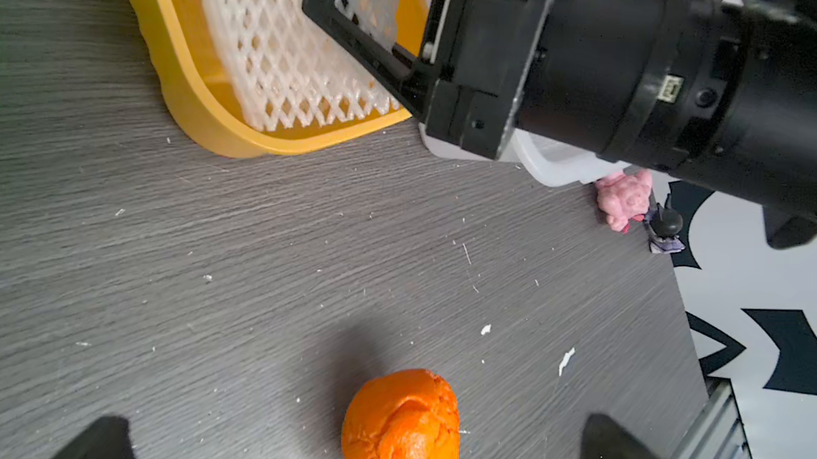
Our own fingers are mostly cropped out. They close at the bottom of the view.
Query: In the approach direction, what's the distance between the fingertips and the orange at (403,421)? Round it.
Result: About 9 cm
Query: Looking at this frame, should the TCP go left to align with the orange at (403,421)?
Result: Nope
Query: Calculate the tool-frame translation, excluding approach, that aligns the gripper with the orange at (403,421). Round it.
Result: 3 cm right, 12 cm down
